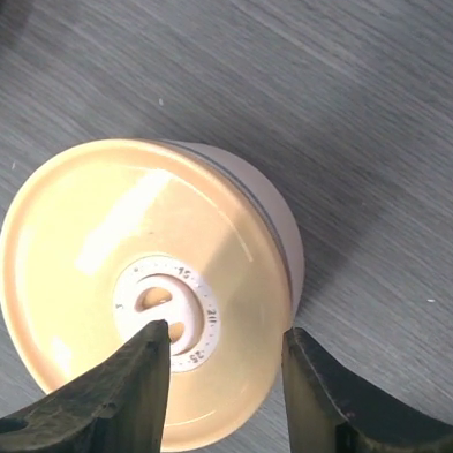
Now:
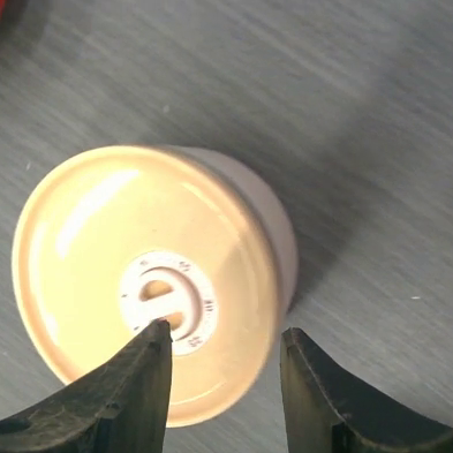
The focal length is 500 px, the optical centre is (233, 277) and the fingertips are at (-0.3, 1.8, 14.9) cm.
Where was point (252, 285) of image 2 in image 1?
[259, 293]
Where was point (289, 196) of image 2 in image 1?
[294, 193]
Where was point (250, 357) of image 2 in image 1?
[258, 375]
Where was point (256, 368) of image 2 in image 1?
[264, 387]
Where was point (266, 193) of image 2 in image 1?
[271, 190]
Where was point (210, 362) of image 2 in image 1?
[214, 379]
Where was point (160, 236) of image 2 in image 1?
[158, 239]
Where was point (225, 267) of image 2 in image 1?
[228, 274]
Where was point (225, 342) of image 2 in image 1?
[230, 358]
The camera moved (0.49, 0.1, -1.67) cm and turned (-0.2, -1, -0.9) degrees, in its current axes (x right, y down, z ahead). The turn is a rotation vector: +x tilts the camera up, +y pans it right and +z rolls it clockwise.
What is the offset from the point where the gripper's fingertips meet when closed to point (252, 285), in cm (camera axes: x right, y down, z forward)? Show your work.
Match in image 1: (259, 293)
Lens distortion: small
With the camera's turn undone = (259, 293) rotated by (0.2, 1, 0.9) degrees = (268, 292)
Disparity in x = 268 - 252 = 16 px
Pixels from centre = 268 - 233 = 35 px
Depth = (focal length * move right - pixels from centre * move ahead) / disparity = (500 * 0.49 - 35 * (-1.67)) / 16 = (245 - (-58.45)) / 16 = 303.45 / 16 = 19.0 cm
Right of the camera = (x - centre x) * depth / focal length = (252 - 233) * 19.0 / 500 = 0.7 cm
Down from the camera = (y - centre y) * depth / focal length = (285 - 277) * 19.0 / 500 = 0.3 cm
Offset = (right, down, depth) - fingertips = (0.7, 0.3, 19.0) - (-0.3, 1.8, 14.9) = (1.0, -1.5, 4.1) cm
Between the fingers? no
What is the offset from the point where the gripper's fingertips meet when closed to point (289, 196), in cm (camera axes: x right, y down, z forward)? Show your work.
Match in image 1: (294, 193)
Lens distortion: small
With the camera's turn undone = (294, 193) rotated by (0.2, 1, 0.9) degrees = (304, 192)
Disparity in x = 304 - 289 = 15 px
Pixels from centre = 304 - 233 = 71 px
Depth = (focal length * move right - pixels from centre * move ahead) / disparity = (500 * 0.49 - 71 * (-1.67)) / 15 = (245 - (-118.57)) / 15 = 363.57 / 15 = 24.2 cm
Right of the camera = (x - centre x) * depth / focal length = (289 - 233) * 24.2 / 500 = 2.7 cm
Down from the camera = (y - centre y) * depth / focal length = (196 - 277) * 24.2 / 500 = -3.9 cm
Offset = (right, down, depth) - fingertips = (2.7, -3.9, 24.2) - (-0.3, 1.8, 14.9) = (3.0, -5.7, 9.3) cm
Between the fingers? no
